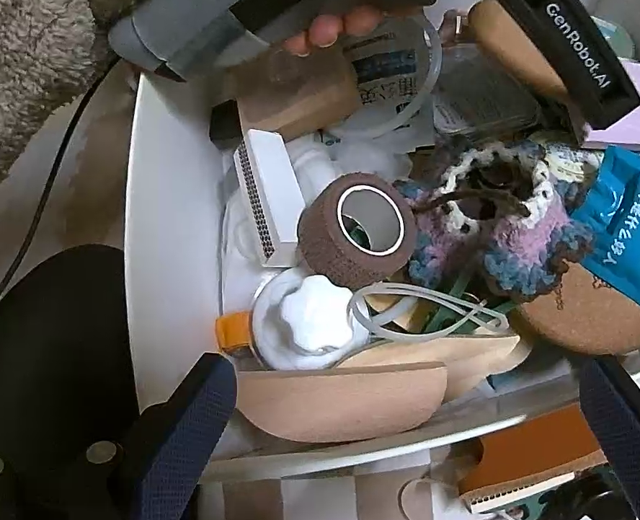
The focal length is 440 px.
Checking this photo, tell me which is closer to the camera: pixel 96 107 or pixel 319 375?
pixel 319 375

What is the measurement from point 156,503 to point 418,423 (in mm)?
101

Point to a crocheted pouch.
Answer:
(494, 223)

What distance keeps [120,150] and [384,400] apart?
62.7cm

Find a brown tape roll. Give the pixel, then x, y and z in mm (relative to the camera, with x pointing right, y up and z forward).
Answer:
(357, 230), at (14, 11, 166)

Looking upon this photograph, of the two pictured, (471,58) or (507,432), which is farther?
(471,58)

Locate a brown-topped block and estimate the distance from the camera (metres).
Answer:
[522, 461], 0.167 metres

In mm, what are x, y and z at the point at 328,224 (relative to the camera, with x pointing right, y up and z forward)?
(3, 13, 163)

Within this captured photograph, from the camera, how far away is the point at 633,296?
15.9 centimetres

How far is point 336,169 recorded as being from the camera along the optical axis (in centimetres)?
20.3

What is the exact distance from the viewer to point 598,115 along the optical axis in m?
0.118

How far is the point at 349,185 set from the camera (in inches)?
6.59

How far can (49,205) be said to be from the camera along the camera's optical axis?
0.628m

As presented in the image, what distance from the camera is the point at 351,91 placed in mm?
207

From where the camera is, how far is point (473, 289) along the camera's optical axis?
0.172 metres

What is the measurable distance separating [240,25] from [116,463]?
0.144 meters

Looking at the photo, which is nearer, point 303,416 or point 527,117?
point 303,416

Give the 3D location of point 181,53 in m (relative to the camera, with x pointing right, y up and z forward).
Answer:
(-0.056, 0.076, 0.151)

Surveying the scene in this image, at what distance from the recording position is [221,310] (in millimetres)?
217

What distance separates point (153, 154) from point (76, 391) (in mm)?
135
